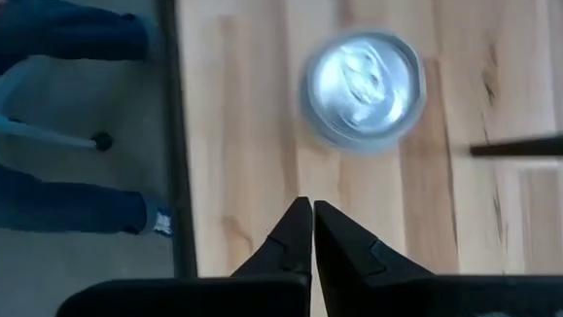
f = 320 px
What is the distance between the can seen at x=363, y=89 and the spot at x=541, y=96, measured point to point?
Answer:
approx 0.209 meters
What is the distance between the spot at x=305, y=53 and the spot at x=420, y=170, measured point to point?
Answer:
approx 0.140 meters
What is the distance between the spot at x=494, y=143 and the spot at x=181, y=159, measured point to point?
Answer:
approx 0.264 meters
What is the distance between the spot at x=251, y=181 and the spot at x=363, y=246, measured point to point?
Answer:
approx 0.209 meters
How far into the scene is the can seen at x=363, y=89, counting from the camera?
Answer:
I'd say 0.152 meters.
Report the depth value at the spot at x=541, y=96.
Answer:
0.257 meters from the camera.
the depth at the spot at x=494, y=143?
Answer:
It's roughly 0.251 meters from the lens.
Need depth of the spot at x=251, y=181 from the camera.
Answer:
Roughly 0.275 meters.
